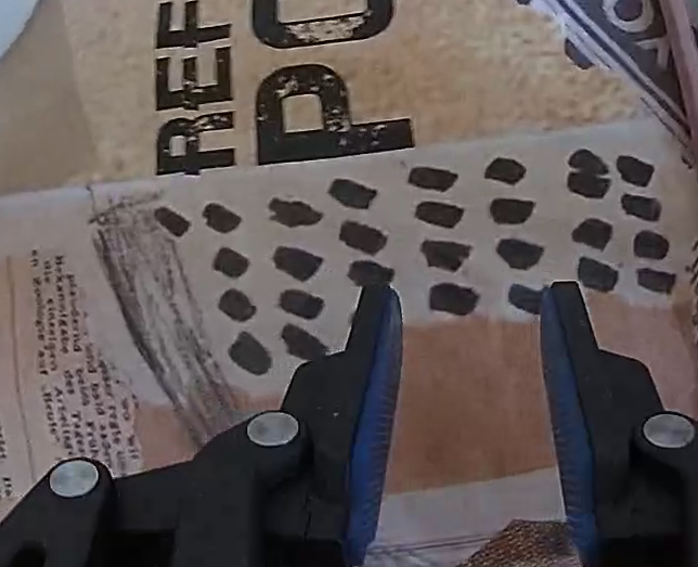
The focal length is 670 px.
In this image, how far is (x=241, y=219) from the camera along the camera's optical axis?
0.558 feet

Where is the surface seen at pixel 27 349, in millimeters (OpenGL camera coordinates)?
(-90, -22, -171)

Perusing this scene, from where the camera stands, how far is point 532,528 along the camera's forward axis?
15.4 centimetres

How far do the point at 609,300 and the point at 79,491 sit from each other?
130 millimetres

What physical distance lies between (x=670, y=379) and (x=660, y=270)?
29 millimetres

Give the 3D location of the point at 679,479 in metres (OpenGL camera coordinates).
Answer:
(0.038, -0.026, -0.072)

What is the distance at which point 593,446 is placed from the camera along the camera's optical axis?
8.1 cm

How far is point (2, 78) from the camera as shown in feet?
0.60

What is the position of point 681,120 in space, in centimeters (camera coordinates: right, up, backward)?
(9.1, 4.2, -16.2)

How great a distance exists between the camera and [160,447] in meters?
0.17

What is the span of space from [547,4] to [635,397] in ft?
0.41

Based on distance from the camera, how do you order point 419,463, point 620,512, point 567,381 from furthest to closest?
point 419,463 > point 567,381 > point 620,512

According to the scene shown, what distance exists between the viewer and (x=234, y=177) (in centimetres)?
17.2

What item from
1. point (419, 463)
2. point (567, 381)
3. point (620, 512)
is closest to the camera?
point (620, 512)

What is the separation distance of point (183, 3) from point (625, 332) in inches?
6.02

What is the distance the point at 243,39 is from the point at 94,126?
0.163 feet

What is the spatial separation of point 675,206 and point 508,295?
0.05 metres

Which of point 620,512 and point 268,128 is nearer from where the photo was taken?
point 620,512

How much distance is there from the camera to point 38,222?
17.5 cm

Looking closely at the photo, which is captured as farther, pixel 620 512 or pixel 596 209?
pixel 596 209

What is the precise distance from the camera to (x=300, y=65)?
0.17 metres

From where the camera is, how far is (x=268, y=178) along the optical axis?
0.17 meters
